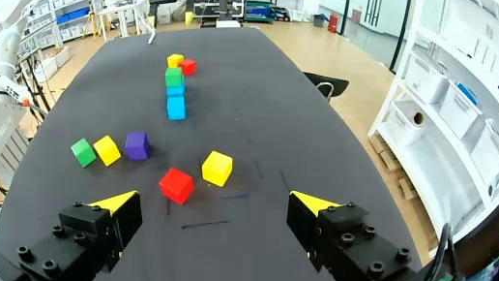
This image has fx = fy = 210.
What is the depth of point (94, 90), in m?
0.45
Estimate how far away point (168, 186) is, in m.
0.23
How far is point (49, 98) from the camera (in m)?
1.89
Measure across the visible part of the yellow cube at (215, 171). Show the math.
Actual size ≈ 4.3 cm
Endpoints: (210, 183), (224, 154)
Size in pixels = √((224 - 210)² + (183 - 154)²) = 32 px
